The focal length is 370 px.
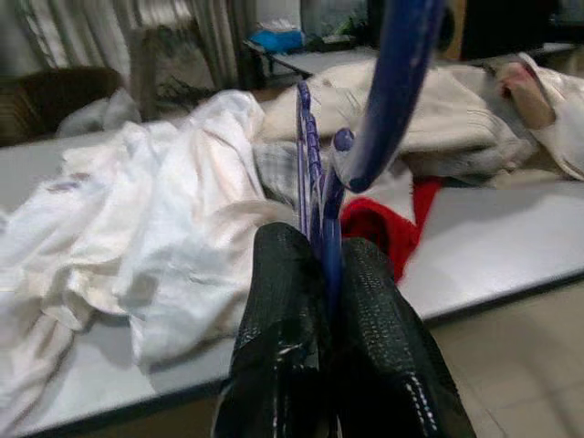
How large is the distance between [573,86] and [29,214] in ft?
1.837

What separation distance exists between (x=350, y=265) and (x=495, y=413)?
1040 mm

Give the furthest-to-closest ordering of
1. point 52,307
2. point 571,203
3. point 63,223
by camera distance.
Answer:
point 571,203 > point 63,223 > point 52,307

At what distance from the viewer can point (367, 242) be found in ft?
0.275

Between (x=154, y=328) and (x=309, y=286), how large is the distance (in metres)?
0.185

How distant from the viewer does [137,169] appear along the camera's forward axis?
341mm

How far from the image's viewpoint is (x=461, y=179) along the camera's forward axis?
16.36 inches

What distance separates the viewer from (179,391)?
234 millimetres

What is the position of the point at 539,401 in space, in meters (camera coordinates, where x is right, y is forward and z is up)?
(0.602, 0.886, -0.444)

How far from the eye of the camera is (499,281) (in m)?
0.286

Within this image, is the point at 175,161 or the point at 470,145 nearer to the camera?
the point at 175,161

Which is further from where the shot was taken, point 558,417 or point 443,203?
point 558,417

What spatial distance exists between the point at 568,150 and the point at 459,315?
0.820 ft

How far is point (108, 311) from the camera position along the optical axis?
263 millimetres

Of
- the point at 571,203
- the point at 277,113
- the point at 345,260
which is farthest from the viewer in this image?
the point at 277,113

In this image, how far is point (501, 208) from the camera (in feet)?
1.219

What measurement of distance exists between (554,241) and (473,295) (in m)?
0.110

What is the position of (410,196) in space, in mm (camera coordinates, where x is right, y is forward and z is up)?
(110, 337, 18)

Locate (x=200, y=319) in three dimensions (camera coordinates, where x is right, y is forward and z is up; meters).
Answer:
(-0.055, 0.225, -0.063)

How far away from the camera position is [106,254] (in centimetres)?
27.9

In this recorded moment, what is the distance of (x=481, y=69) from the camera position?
0.430 metres

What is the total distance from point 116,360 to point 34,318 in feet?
0.214

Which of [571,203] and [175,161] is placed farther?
[571,203]
